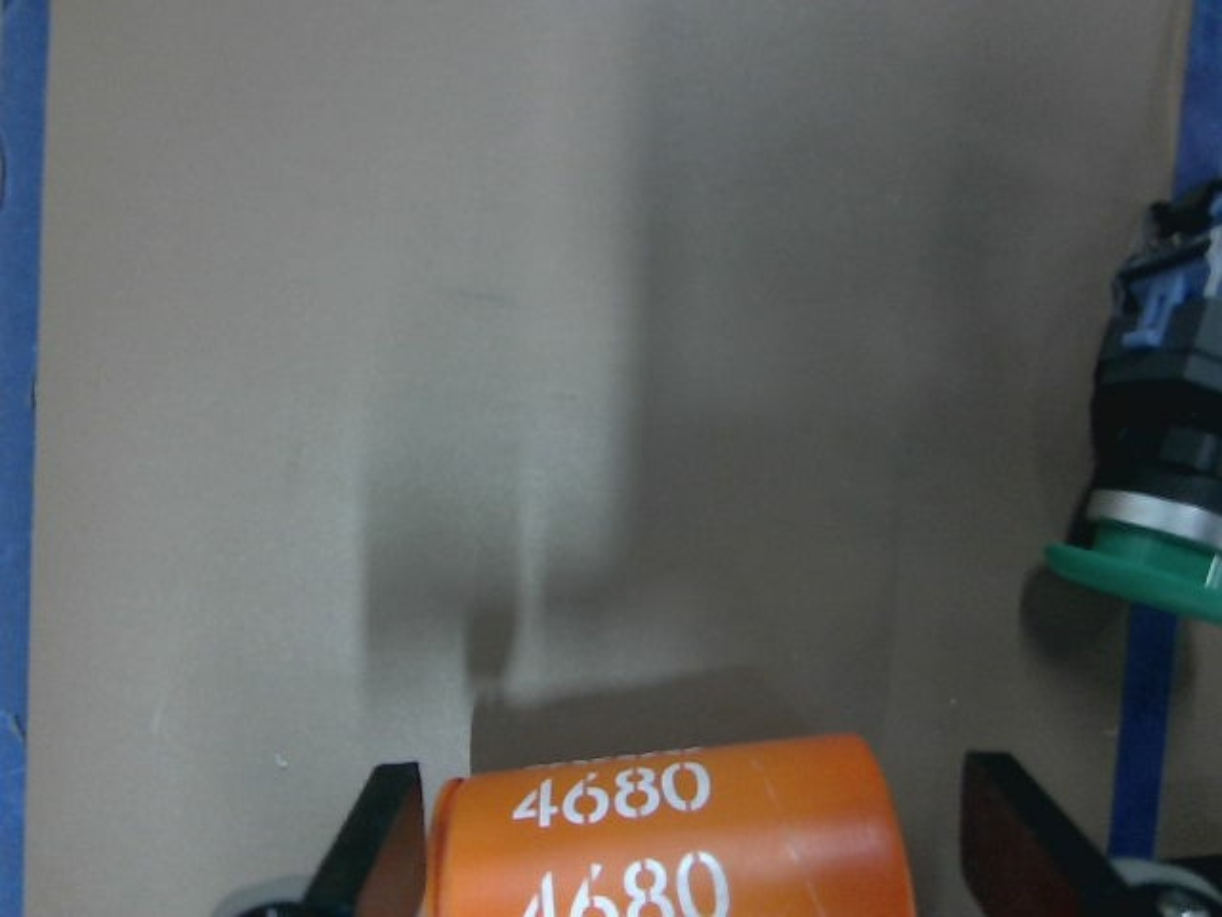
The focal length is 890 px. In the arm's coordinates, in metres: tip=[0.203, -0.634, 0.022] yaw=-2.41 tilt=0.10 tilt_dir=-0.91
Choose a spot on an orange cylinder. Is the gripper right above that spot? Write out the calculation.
Orange cylinder: at (766, 830)
Where the gripper would land: (685, 779)
Offset right in the image: about 0.013 m
Offset up in the image: about -0.005 m
Image right, in the arm's axes = (cos(yaw), sin(yaw)) = (cos(-2.41), sin(-2.41)) = (-0.744, -0.668)
Image up, in the arm's axes = (-sin(yaw), cos(yaw)) = (0.668, -0.744)
Move = offset right * image right + offset up * image up = 0.013 * (-0.744, -0.668) + (-0.005) * (0.668, -0.744) = (-0.013, -0.005) m
Goal = tip + move = (0.203, -0.634) + (-0.013, -0.005) = (0.190, -0.639) m
Distance to move = sqrt((-0.013)^2 + (-0.005)^2) = 0.014 m
Lined up (within 0.02 m)? 0.014 < 0.02, so yes
